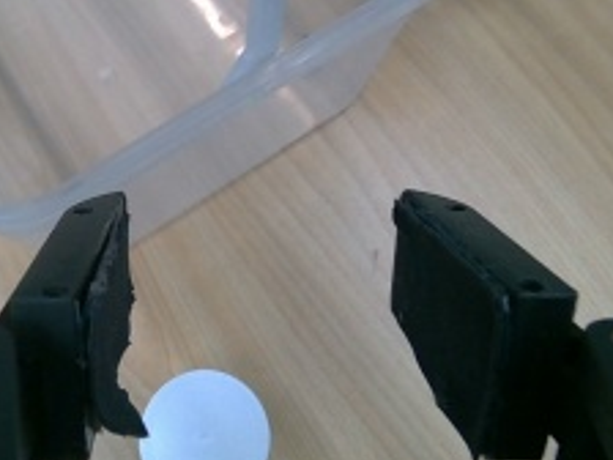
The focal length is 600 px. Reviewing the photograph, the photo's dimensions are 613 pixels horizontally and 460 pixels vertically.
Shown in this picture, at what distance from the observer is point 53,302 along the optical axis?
2.65 inches

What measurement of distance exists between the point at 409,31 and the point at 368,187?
0.082 metres

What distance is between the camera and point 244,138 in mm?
246

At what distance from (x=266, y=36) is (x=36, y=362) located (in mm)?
231

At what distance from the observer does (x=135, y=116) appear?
25.4cm

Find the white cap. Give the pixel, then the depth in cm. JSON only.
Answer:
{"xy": [206, 439], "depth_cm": 17.8}

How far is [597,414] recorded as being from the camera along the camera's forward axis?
6.8 cm

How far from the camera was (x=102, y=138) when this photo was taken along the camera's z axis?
0.817ft

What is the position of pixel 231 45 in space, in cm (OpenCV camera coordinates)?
(-3.5, -8.6, 27.0)

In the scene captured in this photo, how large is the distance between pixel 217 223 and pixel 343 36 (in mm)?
107

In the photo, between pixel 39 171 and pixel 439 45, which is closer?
pixel 39 171

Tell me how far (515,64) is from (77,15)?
0.679 ft

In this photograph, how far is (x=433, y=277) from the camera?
0.090 metres

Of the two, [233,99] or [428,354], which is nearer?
[428,354]

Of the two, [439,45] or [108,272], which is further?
[439,45]

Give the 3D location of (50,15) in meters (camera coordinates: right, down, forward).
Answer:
(-0.119, -0.100, 0.258)

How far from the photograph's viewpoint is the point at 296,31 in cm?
27.7

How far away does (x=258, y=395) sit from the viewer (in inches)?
9.31
